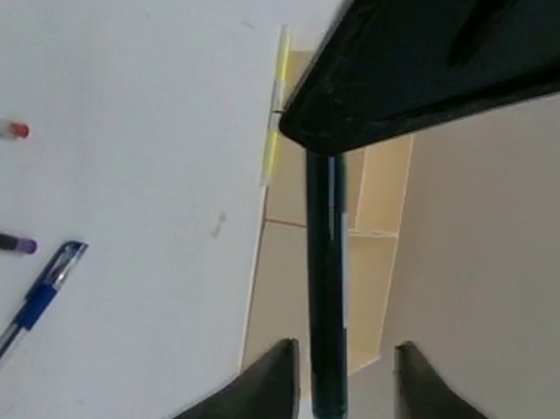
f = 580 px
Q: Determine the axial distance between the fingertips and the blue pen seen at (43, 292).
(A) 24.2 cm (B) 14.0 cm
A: (B) 14.0 cm
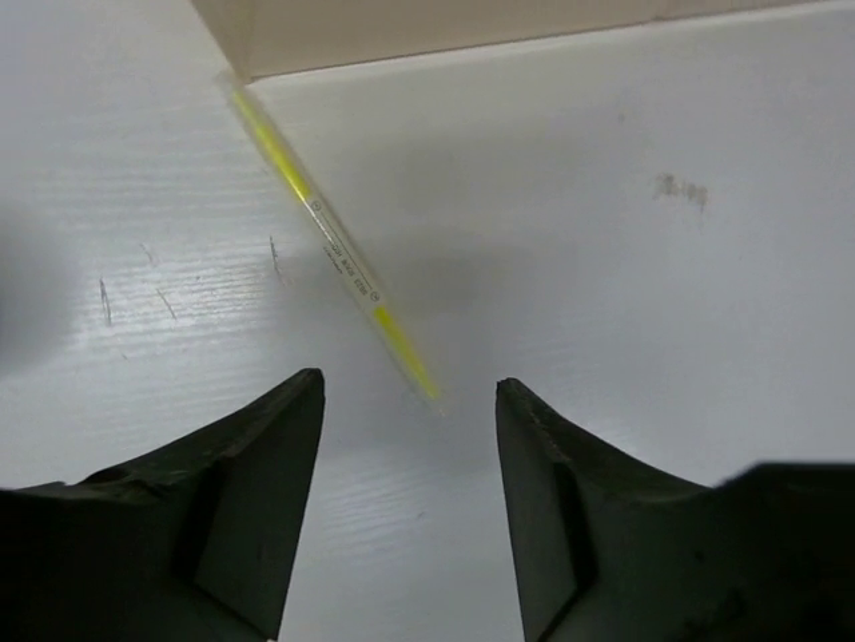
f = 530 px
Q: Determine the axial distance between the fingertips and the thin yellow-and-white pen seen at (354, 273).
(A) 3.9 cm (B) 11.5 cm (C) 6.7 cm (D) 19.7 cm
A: (C) 6.7 cm
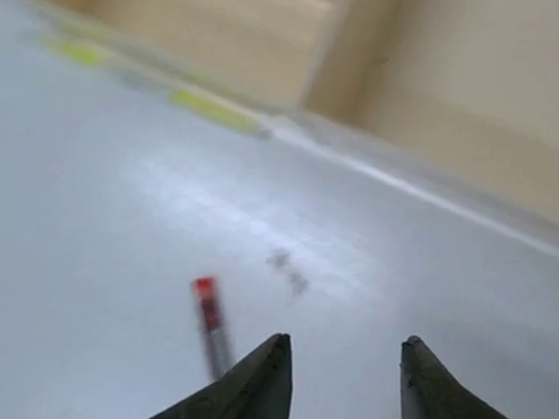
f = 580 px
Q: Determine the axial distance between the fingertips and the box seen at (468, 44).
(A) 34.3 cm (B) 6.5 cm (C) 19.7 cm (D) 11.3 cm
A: (C) 19.7 cm
